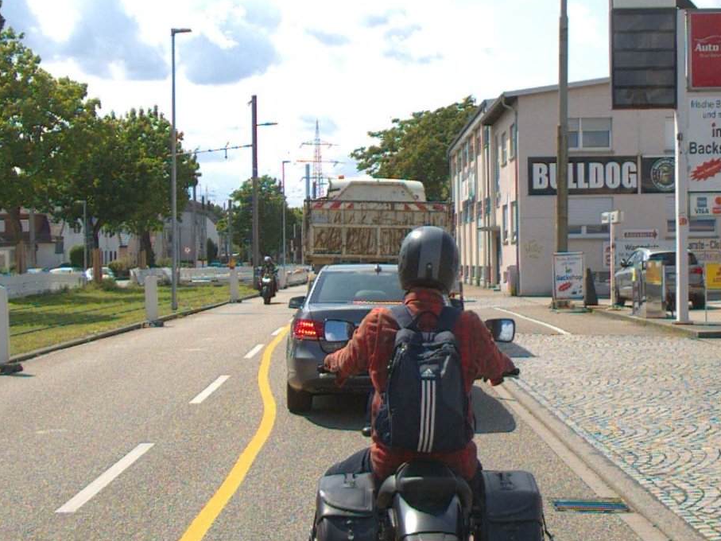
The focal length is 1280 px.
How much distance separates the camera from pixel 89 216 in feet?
247

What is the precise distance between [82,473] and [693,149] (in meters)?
18.6

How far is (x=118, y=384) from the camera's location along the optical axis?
1622 centimetres

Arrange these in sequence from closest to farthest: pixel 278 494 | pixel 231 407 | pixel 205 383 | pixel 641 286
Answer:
pixel 278 494, pixel 231 407, pixel 205 383, pixel 641 286

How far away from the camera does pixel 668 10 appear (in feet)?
83.5

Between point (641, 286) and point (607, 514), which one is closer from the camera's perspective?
point (607, 514)

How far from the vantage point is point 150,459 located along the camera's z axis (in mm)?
10060

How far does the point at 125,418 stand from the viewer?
1275 centimetres

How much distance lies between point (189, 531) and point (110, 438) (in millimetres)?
4123

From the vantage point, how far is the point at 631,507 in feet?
27.1

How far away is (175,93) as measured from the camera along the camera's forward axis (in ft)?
137

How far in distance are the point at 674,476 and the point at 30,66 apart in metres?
52.8

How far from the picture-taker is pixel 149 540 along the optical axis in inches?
286

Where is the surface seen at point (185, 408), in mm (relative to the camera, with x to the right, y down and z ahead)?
(-1817, 1364, 13425)

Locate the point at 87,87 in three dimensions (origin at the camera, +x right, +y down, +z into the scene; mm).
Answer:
(-12922, -8289, 61340)

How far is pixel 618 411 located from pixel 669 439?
6.63 feet

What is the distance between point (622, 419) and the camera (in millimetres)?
12113

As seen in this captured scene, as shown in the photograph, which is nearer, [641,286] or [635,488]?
[635,488]

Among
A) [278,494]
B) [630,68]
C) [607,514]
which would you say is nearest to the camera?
[607,514]

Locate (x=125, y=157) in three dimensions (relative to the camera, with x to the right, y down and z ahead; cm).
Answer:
(-1336, -611, 7334)

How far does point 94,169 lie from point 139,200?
4.86 meters

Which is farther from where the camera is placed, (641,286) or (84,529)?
(641,286)

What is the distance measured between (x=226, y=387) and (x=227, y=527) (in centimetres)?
813
